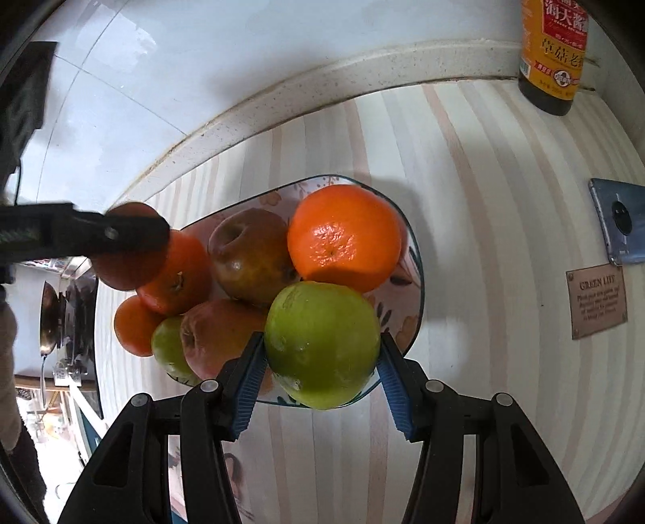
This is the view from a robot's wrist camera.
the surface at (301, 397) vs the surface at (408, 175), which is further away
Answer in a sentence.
Depth comparison of the surface at (301, 397) and the surface at (408, 175): the farther is the surface at (408, 175).
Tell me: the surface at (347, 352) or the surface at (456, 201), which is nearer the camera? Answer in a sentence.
Of the surface at (347, 352) and the surface at (456, 201), nearest the camera position is the surface at (347, 352).
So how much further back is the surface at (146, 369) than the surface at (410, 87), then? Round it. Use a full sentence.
The distance from the camera to the surface at (146, 369) minus the distance to the surface at (410, 87) comes out to 3 in.
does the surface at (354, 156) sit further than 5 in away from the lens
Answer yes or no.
yes
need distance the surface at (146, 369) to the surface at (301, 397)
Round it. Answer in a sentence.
As the crow flies, the surface at (146, 369) to the surface at (301, 397) is 12 in.
